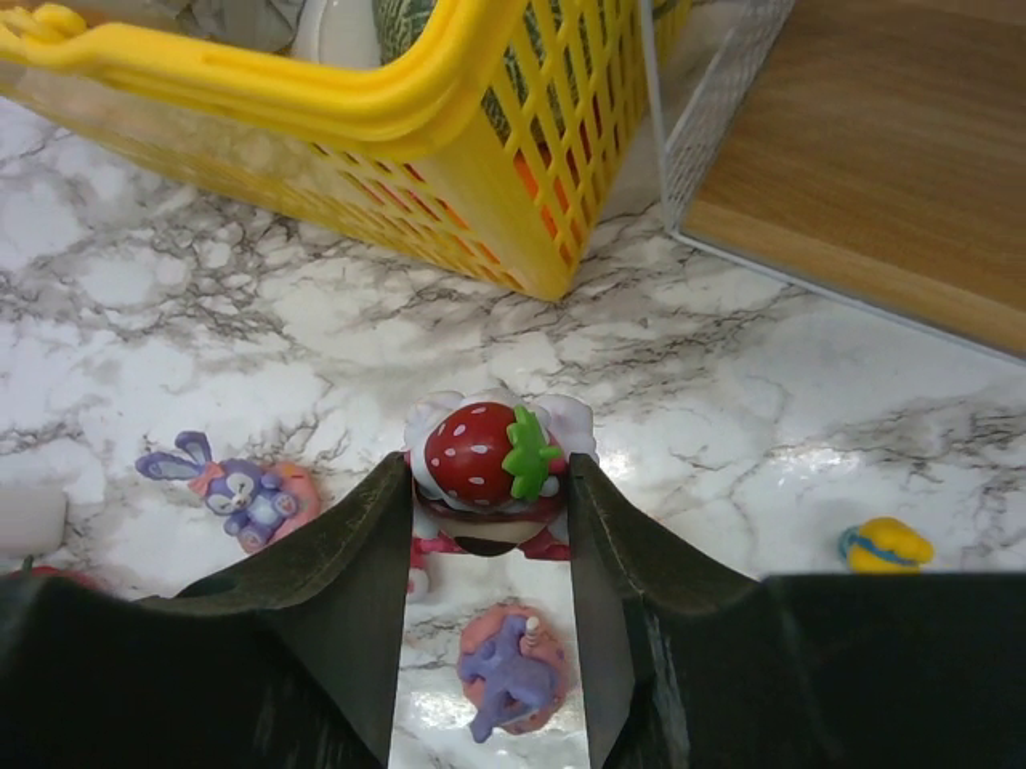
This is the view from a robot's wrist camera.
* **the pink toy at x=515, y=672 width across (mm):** 56
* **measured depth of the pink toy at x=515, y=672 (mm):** 299
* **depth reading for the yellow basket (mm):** 174
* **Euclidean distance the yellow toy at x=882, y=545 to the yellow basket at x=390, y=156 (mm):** 248
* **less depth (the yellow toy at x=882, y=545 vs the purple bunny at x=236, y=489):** yellow toy
